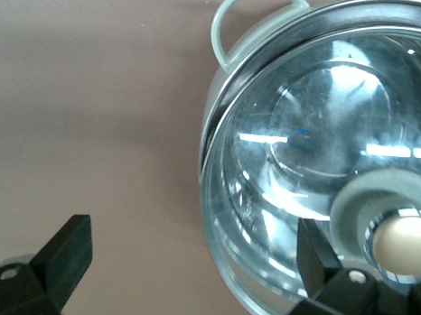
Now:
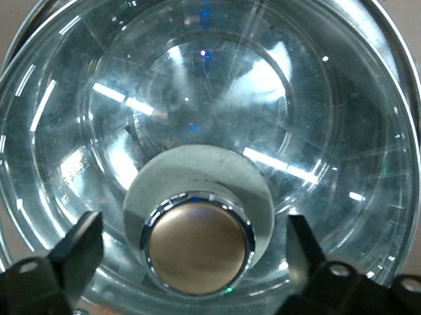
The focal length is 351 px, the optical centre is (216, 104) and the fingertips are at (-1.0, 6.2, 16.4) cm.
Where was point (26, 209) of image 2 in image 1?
[240, 250]
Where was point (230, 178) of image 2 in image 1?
[404, 188]
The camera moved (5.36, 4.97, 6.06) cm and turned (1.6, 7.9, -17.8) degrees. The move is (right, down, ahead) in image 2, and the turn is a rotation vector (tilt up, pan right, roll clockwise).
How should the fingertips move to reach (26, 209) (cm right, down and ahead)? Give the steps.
Same point in image 1: (240, 250)
Lens distortion: small
With the camera's turn undone = (240, 250) rotated by (-1.6, -7.9, 17.8) degrees = (144, 256)
Parallax in x = 144 − 26 = 118 px
Pixels from centre = 144 − 216 = -72 px
Depth = (focal length × move right − pixels from centre × move ahead) ÷ parallax = (351 × 5.36 − (-72) × 6.06) ÷ 118 = (1881.36 − (-436.32)) ÷ 118 = 2317.68 ÷ 118 = 19.6 cm
Right of the camera ≈ -10.7 cm
Down from the camera ≈ 6.0 cm
Offset = (right, down, depth) − fingertips = (-10.7, 6.0, 19.6) − (-1.0, 6.2, 16.4) = (-9.7, -0.2, 3.2) cm
Would closing now pinch that exact spot? no
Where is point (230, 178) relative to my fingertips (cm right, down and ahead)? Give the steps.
Same point in image 1: (404, 188)
Lens distortion: small
With the camera's turn undone = (404, 188) rotated by (-1.6, -7.9, 17.8) degrees = (314, 237)
Parallax in x = 314 − 230 = 84 px
Pixels from centre = 314 − 216 = 98 px
Depth = (focal length × move right − pixels from centre × move ahead) ÷ parallax = (351 × 5.36 − 98 × 6.06) ÷ 84 = (1881.36 − 593.88) ÷ 84 = 1287.48 ÷ 84 = 15.3 cm
Right of the camera = (x − centre x) × depth ÷ focal length = (230 − 216) × 15.3 ÷ 351 = 0.6 cm
Down from the camera = (y − centre y) × depth ÷ focal length = (178 − 104) × 15.3 ÷ 351 = 3.2 cm
Offset = (right, down, depth) − fingertips = (0.6, 3.2, 15.3) − (-1.0, 6.2, 16.4) = (1.6, -3.0, -1.1) cm
Would closing now pinch that exact spot? no
